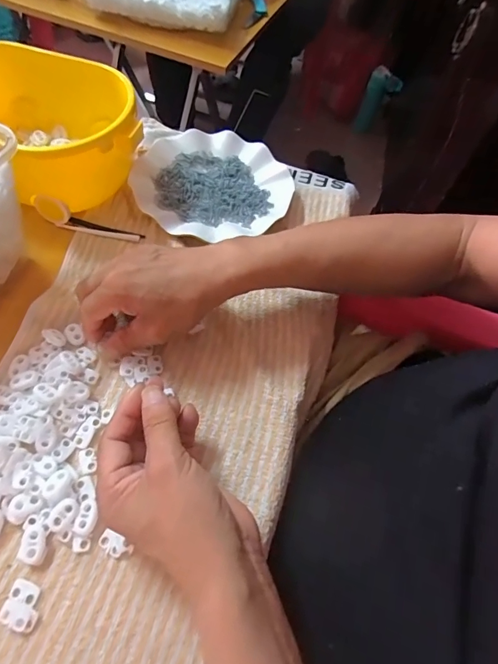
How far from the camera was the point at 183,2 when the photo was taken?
65.6 centimetres

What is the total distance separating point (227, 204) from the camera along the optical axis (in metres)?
0.472

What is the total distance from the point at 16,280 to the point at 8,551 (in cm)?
23.4

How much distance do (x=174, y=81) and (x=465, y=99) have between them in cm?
94.2

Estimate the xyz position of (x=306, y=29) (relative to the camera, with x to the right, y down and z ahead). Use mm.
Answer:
(191, -1001, 1287)

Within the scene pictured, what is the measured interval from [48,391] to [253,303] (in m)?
0.204

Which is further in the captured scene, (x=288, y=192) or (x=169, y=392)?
(x=288, y=192)

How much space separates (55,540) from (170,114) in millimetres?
1376

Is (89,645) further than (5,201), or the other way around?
(5,201)

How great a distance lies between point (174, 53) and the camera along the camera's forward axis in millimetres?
666

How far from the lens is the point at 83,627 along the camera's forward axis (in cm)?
28.7

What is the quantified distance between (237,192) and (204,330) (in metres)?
0.188

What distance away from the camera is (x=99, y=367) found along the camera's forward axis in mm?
364

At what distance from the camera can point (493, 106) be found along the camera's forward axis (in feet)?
4.338

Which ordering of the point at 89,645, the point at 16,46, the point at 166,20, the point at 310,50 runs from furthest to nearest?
the point at 310,50 > the point at 166,20 > the point at 16,46 > the point at 89,645

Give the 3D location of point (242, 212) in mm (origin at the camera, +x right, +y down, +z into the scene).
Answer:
(-8, -138, 466)

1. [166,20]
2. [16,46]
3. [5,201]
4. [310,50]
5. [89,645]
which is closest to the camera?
[89,645]

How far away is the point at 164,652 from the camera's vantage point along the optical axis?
28.8cm

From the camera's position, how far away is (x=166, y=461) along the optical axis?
0.262 m

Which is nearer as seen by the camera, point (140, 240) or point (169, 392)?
point (169, 392)

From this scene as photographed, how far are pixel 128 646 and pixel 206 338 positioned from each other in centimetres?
22.1

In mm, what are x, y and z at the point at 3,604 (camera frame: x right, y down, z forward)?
(-159, 173, 282)

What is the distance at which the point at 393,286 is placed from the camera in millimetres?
400
